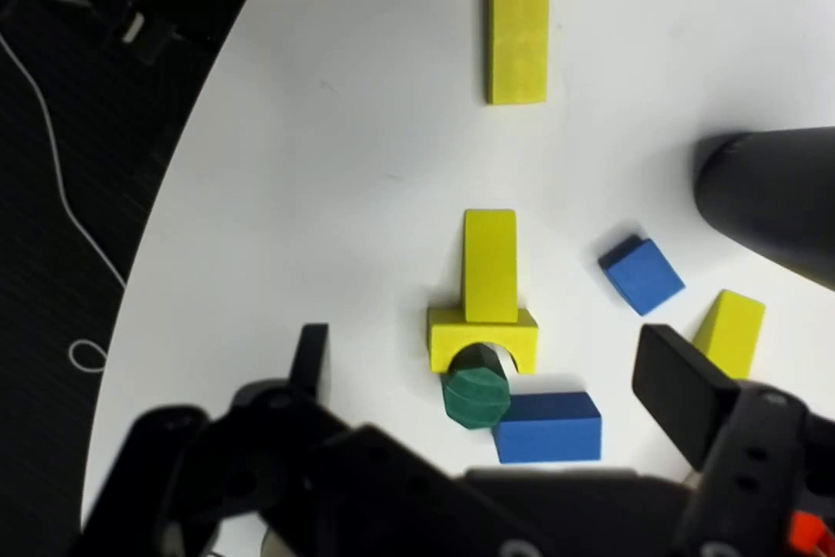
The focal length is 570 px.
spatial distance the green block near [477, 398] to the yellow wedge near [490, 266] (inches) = 3.0
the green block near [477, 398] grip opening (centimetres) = 3.7
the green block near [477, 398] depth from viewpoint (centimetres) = 32.0
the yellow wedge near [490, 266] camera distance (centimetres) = 33.5
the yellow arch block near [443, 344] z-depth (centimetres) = 33.1
